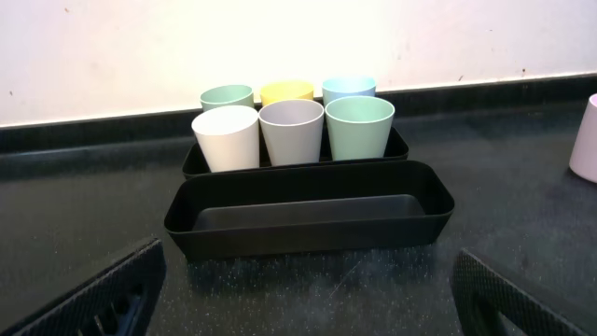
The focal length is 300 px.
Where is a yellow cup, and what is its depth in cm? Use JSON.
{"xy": [284, 90], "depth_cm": 42.1}
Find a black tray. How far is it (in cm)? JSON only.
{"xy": [371, 204], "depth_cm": 33.2}
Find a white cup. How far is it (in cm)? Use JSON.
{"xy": [230, 124], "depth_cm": 36.4}
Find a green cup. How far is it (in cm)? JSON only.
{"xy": [366, 124], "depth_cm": 31.3}
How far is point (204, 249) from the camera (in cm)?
27.8
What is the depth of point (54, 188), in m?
0.410
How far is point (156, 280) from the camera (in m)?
0.093
